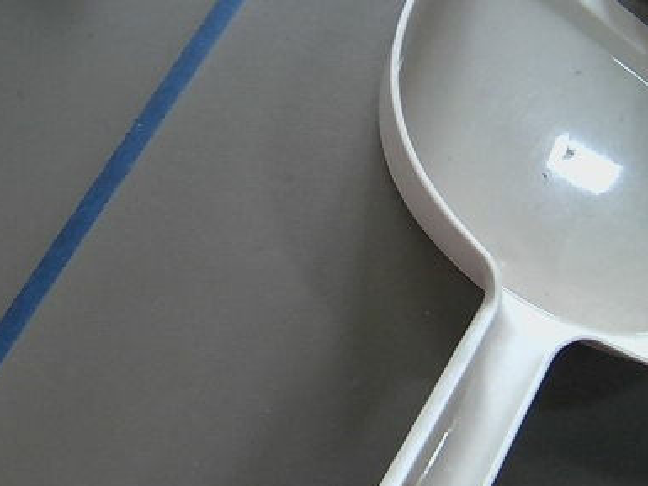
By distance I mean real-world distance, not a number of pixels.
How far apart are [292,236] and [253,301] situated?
0.033 meters

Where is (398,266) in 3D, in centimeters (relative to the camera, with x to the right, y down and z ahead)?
(3.2, 1.0, 34.9)

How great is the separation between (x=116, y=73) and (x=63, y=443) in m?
0.158

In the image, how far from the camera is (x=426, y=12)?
361 mm

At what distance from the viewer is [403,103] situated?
35.5 centimetres

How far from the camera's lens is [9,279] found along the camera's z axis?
315 millimetres

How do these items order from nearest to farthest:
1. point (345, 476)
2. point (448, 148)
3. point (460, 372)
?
1. point (460, 372)
2. point (345, 476)
3. point (448, 148)

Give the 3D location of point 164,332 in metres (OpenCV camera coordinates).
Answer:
(-0.067, 0.037, 0.326)

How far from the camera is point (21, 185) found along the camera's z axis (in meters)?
0.320

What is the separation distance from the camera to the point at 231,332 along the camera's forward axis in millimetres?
331

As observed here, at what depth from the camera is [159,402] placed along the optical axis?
0.322m

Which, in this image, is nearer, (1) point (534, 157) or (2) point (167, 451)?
(2) point (167, 451)

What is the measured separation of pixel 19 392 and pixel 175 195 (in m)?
0.103

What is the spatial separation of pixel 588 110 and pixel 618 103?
0.052ft

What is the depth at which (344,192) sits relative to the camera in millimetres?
348

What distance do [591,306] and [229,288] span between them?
0.533ft

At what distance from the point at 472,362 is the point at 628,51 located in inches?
7.50

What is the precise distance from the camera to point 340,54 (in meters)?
0.355

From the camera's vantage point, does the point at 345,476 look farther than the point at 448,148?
No

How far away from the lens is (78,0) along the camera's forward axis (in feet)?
1.094

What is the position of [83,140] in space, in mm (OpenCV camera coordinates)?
(-103, -44, 328)

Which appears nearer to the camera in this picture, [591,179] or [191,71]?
[191,71]

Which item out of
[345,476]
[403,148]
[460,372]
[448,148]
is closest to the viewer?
[460,372]
